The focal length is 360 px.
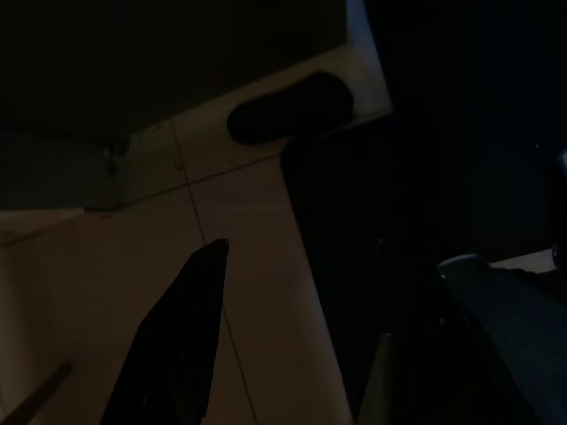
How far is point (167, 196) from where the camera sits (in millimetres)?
685

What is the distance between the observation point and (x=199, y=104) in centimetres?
64.3

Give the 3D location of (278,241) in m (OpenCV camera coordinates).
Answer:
(-0.009, 0.048, 0.640)

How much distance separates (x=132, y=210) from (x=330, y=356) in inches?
18.35

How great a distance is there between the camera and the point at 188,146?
0.666 m

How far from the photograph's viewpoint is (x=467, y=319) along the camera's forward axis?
0.229 ft

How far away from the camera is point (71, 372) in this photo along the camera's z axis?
77.9cm

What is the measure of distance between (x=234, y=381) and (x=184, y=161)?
0.428 meters

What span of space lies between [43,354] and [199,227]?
0.485m

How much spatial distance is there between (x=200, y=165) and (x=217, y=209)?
0.288ft

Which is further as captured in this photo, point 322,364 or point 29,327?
point 29,327

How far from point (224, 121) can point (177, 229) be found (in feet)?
0.728

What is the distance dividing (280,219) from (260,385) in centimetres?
31.8

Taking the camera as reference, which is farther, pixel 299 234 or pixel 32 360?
pixel 32 360

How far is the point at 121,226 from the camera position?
0.714 meters

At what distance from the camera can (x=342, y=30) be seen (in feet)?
1.770

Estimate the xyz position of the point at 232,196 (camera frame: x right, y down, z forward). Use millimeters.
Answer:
(-93, -33, 654)

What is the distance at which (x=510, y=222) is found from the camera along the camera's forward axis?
0.555 metres

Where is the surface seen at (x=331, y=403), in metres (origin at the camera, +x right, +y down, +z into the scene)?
(0.087, 0.339, 0.643)

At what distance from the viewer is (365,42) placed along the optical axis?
22.85 inches
